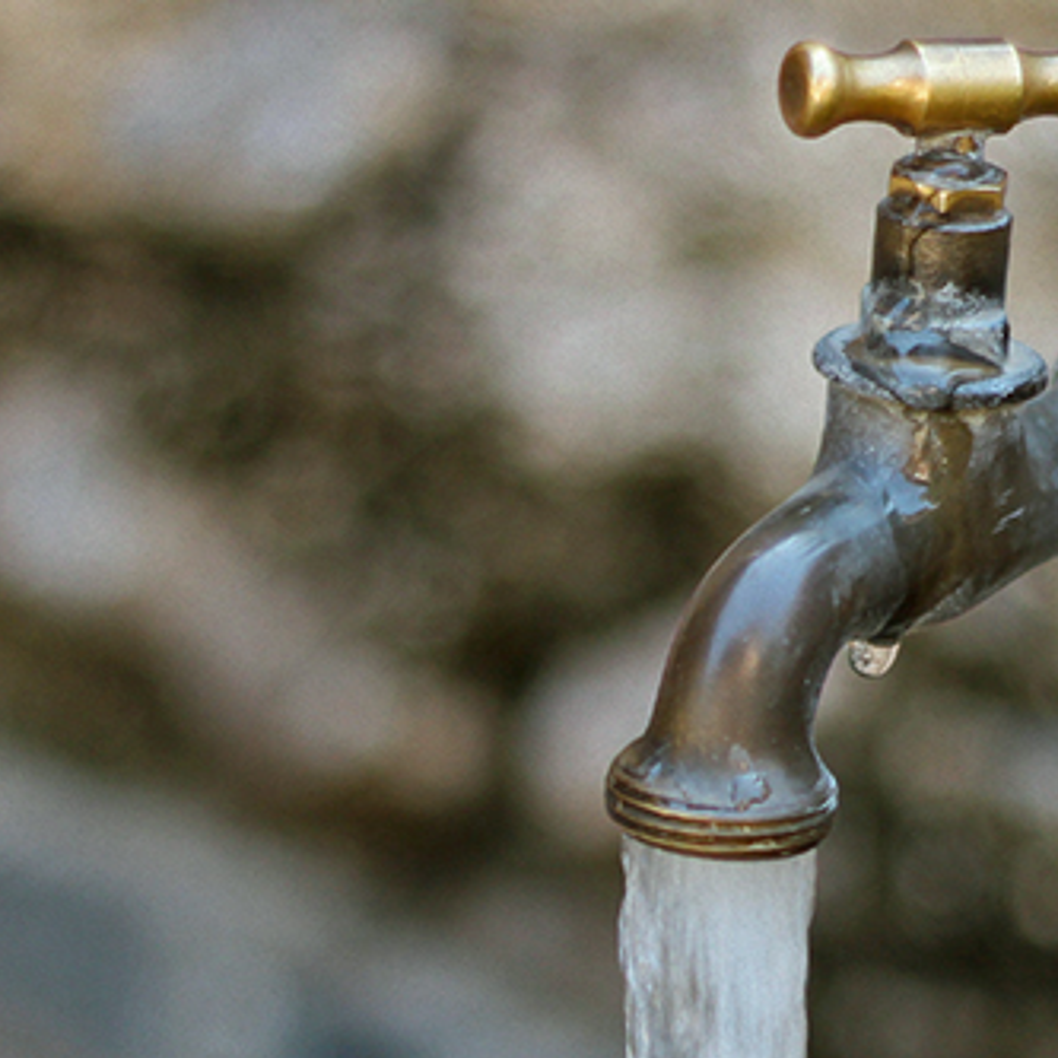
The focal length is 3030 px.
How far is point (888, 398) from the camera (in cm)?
34.7
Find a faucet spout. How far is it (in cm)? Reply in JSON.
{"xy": [881, 579], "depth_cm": 34.4}
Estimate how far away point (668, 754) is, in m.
0.33
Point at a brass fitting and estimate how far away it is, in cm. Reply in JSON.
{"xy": [954, 87], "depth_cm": 33.2}
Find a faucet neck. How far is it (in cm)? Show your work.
Location: (942, 287)
Edge pixels: (938, 408), (945, 141)
Span in the image = sqrt((945 - 938)**2 + (408 - 141)**2) = 267 px
Real span ~ 3.1 cm
Depth = focal length * real span / span in the image = 3030 * 3.1 / 267 = 35.2 cm
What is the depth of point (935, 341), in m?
0.35
